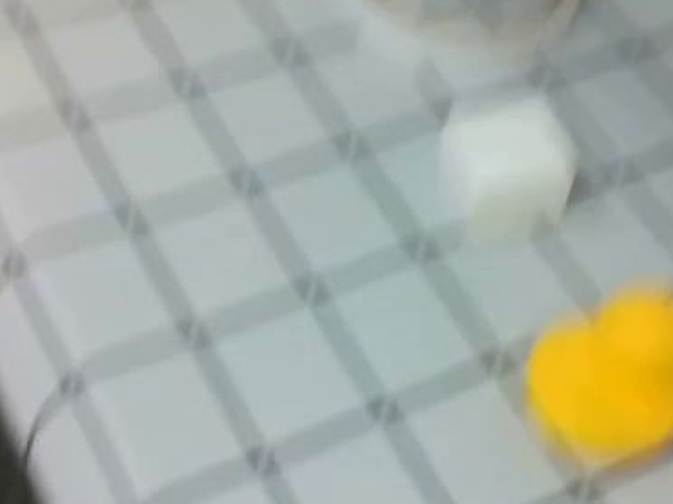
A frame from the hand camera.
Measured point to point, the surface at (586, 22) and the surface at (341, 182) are 0.123 m apart.
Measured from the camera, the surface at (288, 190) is 0.398 m away.
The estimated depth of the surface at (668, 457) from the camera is 0.347 m.
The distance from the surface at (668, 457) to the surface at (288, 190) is 0.160 m.
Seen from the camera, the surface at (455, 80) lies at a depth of 0.425 m.
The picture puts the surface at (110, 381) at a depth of 0.354 m.
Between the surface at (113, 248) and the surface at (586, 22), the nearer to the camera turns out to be the surface at (113, 248).
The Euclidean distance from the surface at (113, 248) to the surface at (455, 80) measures 0.146 m.
